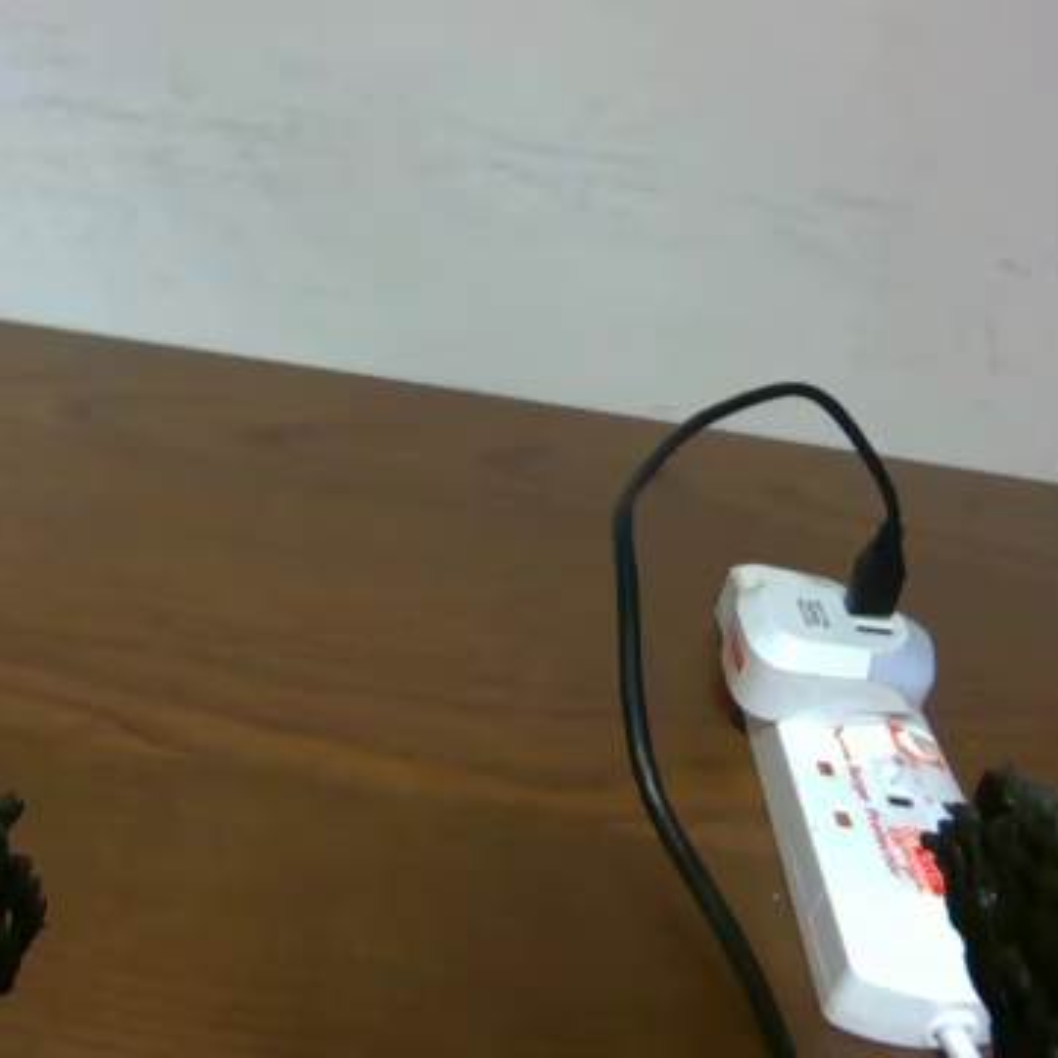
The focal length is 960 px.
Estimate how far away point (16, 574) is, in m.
0.401
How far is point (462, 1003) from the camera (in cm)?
26.3
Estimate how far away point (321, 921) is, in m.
0.279
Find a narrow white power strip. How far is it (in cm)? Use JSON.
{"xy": [830, 671], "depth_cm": 34.1}
